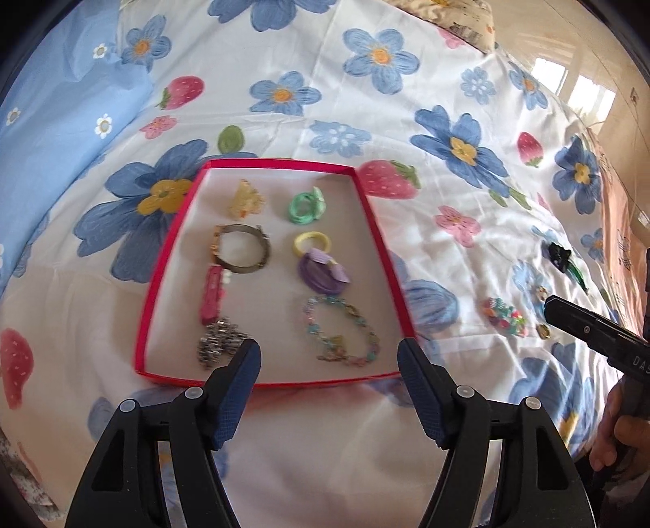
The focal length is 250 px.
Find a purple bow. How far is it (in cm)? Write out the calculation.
Position in the image: (315, 254)
Edge pixels: (310, 249), (350, 281)
Size in the image = sqrt((350 - 310)^2 + (281 - 249)^2) = 51 px
Real size ≈ 4.7 cm
Depth = focal length * real size / size in the image = 250 * 4.7 / 51 = 23.0 cm
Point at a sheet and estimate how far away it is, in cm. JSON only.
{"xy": [477, 169], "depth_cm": 46.6}
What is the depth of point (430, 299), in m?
0.239
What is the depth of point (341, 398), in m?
0.166
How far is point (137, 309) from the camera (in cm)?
17.6
